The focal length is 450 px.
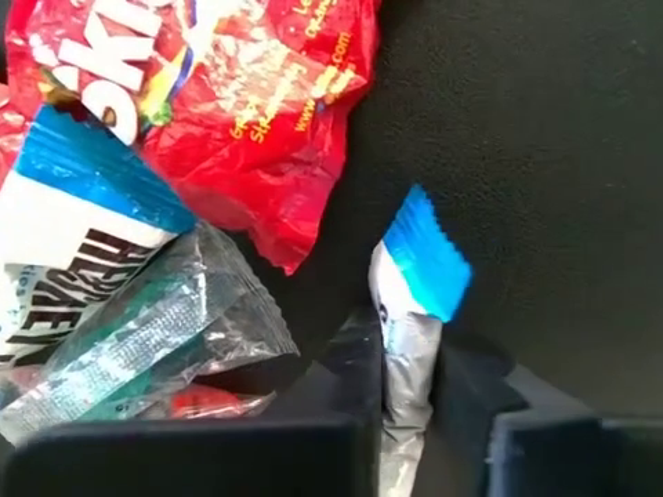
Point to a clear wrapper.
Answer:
(138, 344)

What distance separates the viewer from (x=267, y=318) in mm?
102

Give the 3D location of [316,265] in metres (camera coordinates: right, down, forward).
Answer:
(-0.003, 0.004, 0.107)

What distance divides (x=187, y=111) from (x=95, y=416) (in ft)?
0.232

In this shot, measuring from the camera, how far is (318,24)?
7.8cm

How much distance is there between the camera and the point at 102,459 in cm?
3.6

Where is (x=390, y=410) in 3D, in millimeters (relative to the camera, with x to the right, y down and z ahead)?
(11, 31, 85)

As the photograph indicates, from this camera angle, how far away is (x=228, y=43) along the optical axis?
0.257 feet

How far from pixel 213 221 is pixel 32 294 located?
1.72 inches

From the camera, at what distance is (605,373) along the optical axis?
0.105 metres

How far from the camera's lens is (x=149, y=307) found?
0.098 m

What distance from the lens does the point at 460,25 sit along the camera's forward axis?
3.34 inches

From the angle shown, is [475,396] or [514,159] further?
[514,159]

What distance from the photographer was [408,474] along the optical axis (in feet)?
0.301

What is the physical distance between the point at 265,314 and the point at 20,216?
2.03 inches

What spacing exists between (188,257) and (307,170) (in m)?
0.032

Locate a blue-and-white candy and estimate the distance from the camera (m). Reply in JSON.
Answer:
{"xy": [409, 325], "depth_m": 0.083}

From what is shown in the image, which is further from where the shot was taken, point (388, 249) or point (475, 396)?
point (388, 249)

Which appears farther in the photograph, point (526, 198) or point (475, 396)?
point (526, 198)
